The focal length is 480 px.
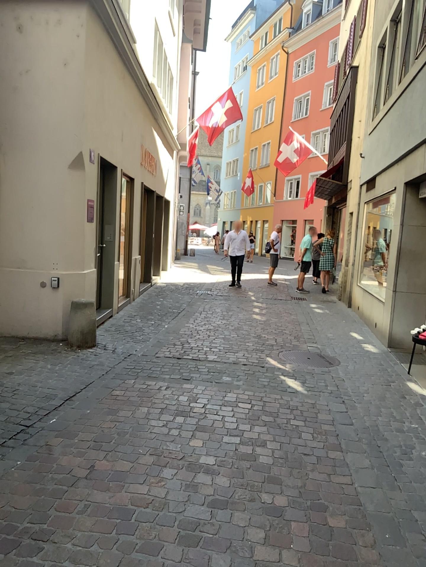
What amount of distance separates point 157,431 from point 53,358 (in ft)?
6.58

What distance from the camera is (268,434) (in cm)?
343

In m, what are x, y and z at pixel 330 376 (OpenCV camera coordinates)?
(1.20, 0.98, 4.90)

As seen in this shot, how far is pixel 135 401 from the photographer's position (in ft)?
12.8

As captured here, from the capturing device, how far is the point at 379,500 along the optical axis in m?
2.66

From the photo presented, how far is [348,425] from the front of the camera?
3703mm

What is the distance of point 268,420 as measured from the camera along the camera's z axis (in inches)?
144

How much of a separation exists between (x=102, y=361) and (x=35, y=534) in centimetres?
286

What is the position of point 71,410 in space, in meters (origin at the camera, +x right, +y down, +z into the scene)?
(-1.09, 0.98, 3.62)

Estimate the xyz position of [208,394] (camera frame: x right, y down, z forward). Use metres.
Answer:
(-0.05, 0.99, 4.18)

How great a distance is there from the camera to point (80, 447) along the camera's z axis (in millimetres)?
3014

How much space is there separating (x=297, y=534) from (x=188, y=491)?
2.01 ft

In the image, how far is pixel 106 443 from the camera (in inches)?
122

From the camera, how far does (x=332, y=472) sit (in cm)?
294

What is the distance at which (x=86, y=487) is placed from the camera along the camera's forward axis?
255 cm
